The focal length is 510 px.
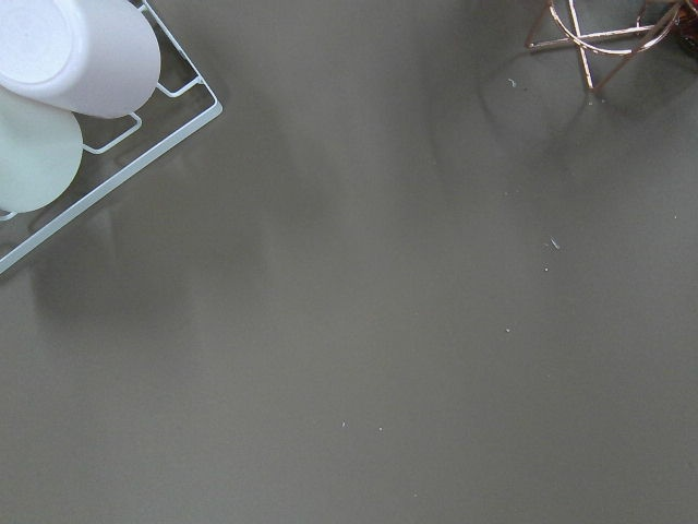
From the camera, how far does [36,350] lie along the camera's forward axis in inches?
15.25

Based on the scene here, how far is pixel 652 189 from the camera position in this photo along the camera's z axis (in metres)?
0.376

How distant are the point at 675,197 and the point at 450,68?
0.193m

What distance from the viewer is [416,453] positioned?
0.364 m

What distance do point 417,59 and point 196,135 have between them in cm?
18.3

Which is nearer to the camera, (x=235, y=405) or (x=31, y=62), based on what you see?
(x=31, y=62)

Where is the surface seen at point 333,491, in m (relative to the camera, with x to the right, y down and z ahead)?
(-0.012, 0.163, 0.364)

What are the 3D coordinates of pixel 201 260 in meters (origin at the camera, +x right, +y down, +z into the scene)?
(-0.114, -0.004, 0.389)

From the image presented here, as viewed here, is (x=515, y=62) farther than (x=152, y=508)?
Yes

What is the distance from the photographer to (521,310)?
0.370 metres

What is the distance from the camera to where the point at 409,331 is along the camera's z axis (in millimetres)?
373

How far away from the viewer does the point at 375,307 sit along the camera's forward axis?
14.85 inches

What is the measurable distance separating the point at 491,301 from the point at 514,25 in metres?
0.218

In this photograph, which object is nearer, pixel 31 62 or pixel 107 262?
pixel 31 62

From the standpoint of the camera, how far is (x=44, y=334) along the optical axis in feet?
1.275

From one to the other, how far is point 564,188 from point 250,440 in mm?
298

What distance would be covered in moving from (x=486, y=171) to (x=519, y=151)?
30mm

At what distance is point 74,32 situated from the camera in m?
0.241

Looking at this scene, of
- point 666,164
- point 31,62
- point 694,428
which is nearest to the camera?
point 31,62

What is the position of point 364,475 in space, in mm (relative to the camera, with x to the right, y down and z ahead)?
(11, 151, 364)

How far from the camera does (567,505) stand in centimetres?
35.4

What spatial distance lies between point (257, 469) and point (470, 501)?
15.3 cm

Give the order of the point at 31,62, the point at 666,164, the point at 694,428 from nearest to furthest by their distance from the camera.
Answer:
the point at 31,62, the point at 694,428, the point at 666,164
